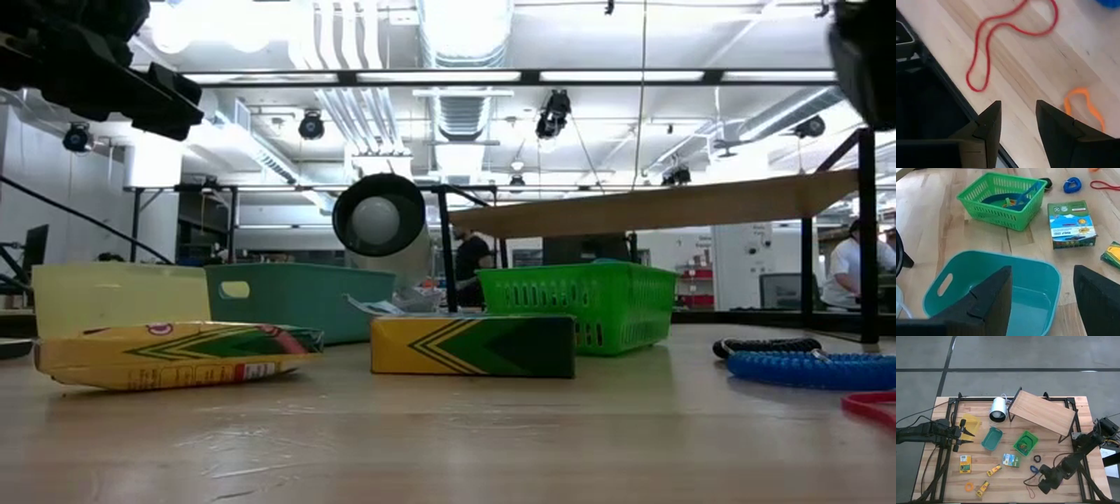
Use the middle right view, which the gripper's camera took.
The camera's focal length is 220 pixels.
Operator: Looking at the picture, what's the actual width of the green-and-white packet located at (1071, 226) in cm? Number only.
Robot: 7
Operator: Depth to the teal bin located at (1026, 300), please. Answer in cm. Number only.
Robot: 30
